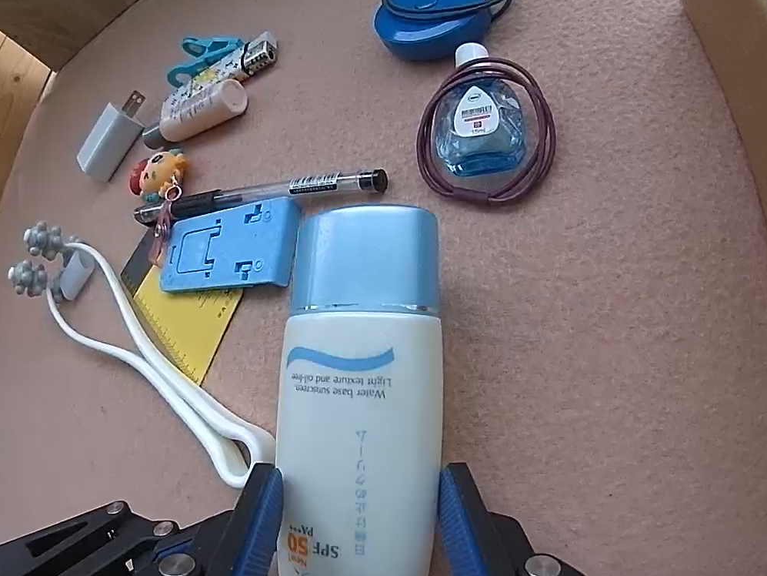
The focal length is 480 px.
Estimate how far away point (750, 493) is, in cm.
9.3
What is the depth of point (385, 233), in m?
0.112
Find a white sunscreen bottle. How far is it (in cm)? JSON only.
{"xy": [357, 457], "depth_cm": 10.6}
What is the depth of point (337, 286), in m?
0.112
